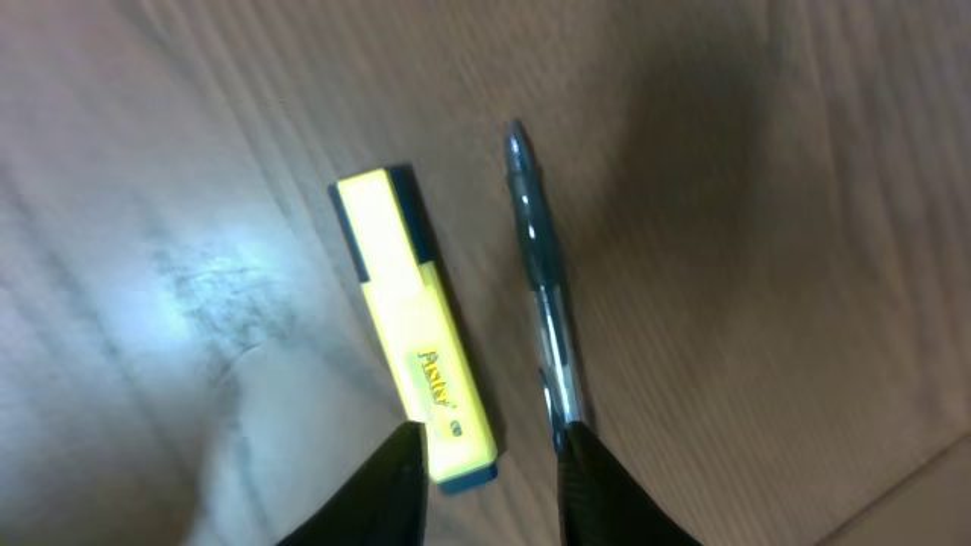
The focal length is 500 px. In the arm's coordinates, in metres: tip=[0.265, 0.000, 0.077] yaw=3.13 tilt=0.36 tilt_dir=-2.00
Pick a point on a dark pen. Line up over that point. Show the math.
Dark pen: at (545, 305)
Spot straight below the gripper: (453, 347)
Offset right in the picture ≈ 0.035 m
Offset up in the picture ≈ 0.011 m
Picture right, in the arm's axes = (cos(yaw), sin(yaw)) = (cos(3.13), sin(3.13)) = (-1.000, 0.012)
Picture up, in the arm's axes = (-sin(yaw), cos(yaw)) = (-0.012, -1.000)
Move = offset right * picture right + offset up * picture up = 0.035 * (-1.000, 0.012) + 0.011 * (-0.012, -1.000) = (-0.035, -0.011) m
Target = tip + move = (0.265, 0.000) + (-0.035, -0.011) = (0.230, -0.011) m
Distance to move = sqrt((-0.035)^2 + (-0.011)^2) = 0.037 m
Lined up already (within 0.02 m)? 0.037 >= 0.02, so no
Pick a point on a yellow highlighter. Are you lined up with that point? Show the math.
Yellow highlighter: at (417, 325)
Spot straight below the gripper: (453, 347)
Offset right in the picture ≈ -0.012 m
Offset up in the picture ≈ 0.008 m
Picture right, in the arm's axes = (cos(yaw), sin(yaw)) = (cos(3.13), sin(3.13)) = (-1.000, 0.012)
Picture up, in the arm's axes = (-sin(yaw), cos(yaw)) = (-0.012, -1.000)
Move = offset right * picture right + offset up * picture up = -0.012 * (-1.000, 0.012) + 0.008 * (-0.012, -1.000) = (0.012, -0.008) m
Target = tip + move = (0.265, 0.000) + (0.012, -0.008) = (0.277, -0.008) m
Distance to move = sqrt(0.012^2 + (-0.008)^2) = 0.014 m
Lined up (within 0.02 m)? 0.014 < 0.02, so yes
